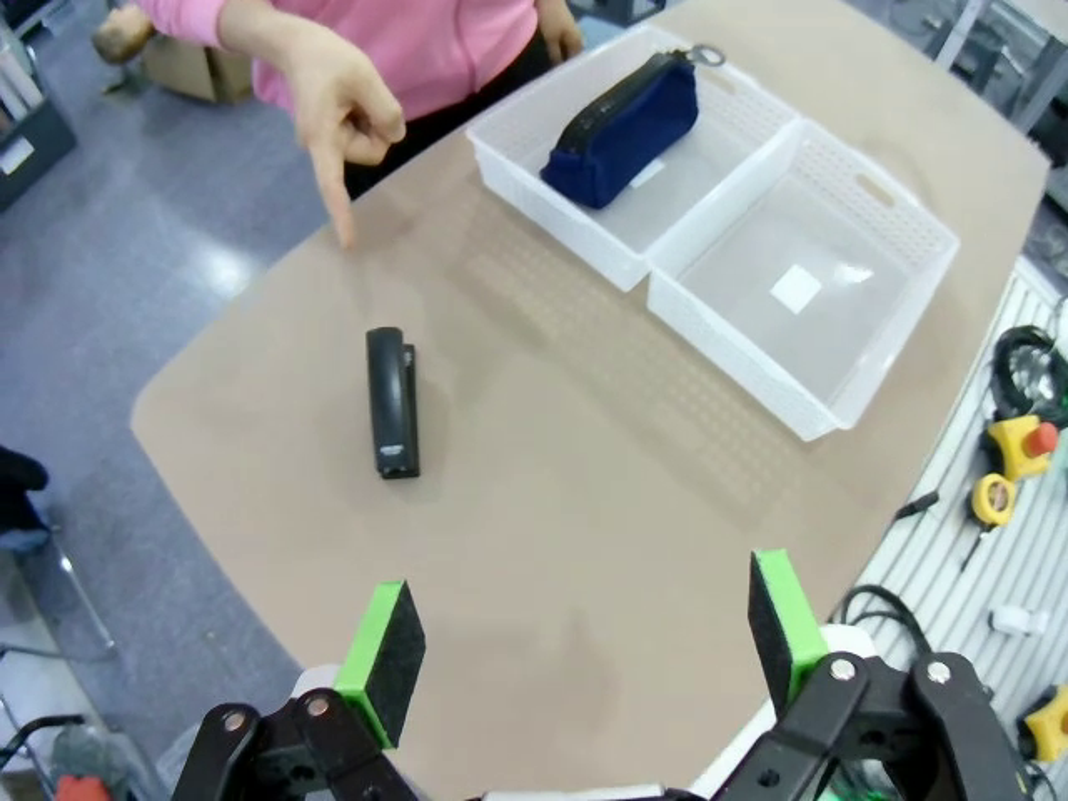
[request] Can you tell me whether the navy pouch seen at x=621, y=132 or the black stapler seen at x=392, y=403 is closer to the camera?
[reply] The black stapler.
